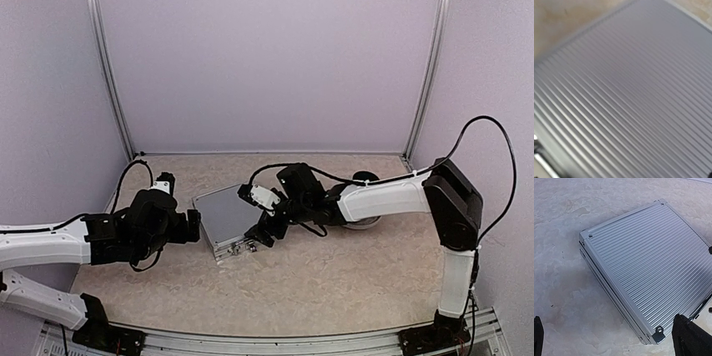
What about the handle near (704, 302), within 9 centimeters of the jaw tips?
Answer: no
